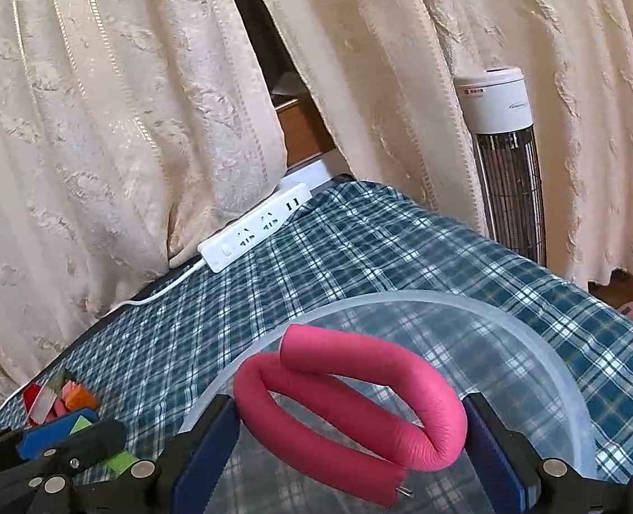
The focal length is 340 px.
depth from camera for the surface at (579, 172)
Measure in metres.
0.596
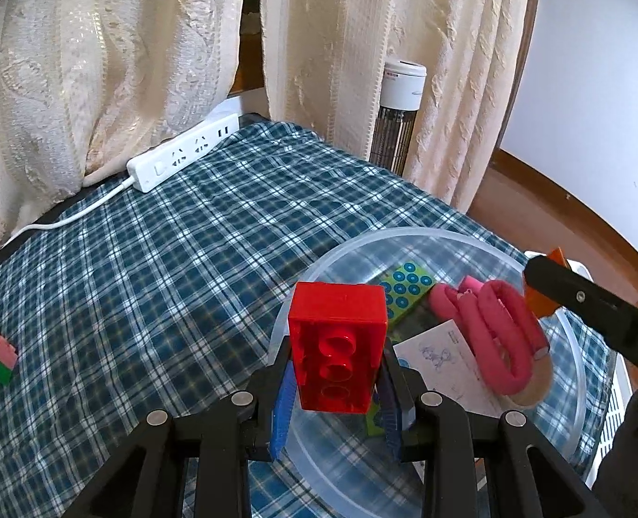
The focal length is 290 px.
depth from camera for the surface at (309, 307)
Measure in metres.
0.094
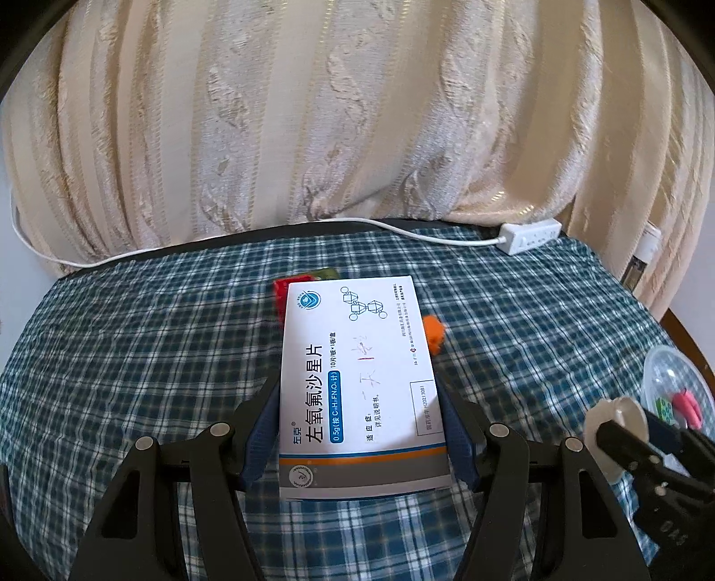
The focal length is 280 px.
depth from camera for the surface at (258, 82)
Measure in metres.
0.268
